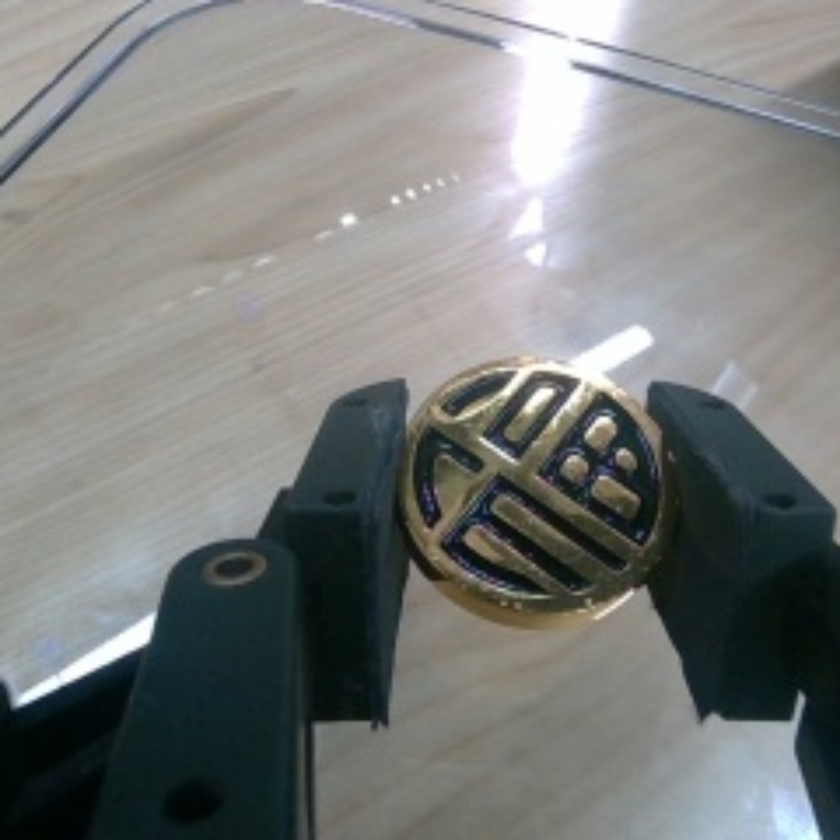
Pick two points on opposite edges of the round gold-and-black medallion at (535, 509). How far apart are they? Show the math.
Physical size ≈ 3.3 cm
Edge pixels: (528, 358), (541, 617)
Size in pixels = √((541 − 528)² + (617 − 358)²) = 259 px
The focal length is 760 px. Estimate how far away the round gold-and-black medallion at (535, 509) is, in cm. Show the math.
Depth = focal length × physical size ÷ size in pixels = 760 × 3.3 ÷ 259 = 9.7 cm
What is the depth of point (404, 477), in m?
0.094
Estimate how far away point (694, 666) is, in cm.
8.3
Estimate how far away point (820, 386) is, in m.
0.193
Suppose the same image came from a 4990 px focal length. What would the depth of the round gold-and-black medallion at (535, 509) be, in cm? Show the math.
Depth = focal length × physical size ÷ size in pixels = 4990 × 3.3 ÷ 259 = 63.6 cm
